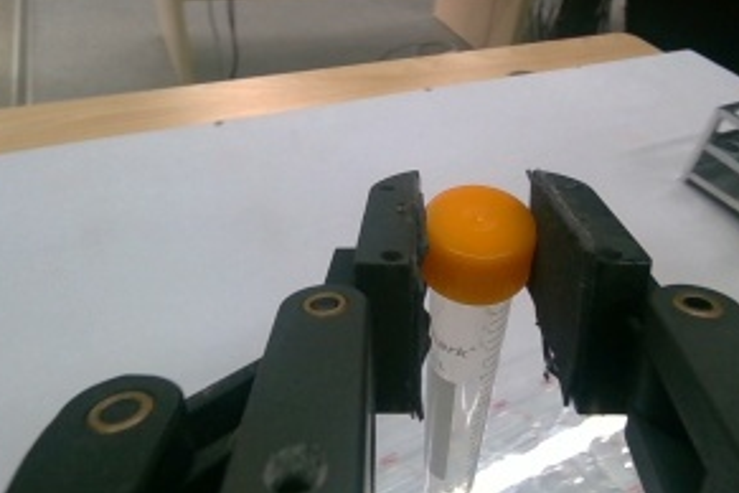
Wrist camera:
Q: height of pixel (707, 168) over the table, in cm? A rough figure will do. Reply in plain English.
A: It's 2 cm up.
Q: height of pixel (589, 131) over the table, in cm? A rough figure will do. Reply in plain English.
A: Its height is 0 cm.
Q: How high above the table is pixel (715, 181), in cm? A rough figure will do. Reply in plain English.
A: Its height is 2 cm.
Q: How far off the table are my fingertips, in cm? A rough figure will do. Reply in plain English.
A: The drop is 19 cm.
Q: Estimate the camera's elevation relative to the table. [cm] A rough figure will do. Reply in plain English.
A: It's 26 cm up.
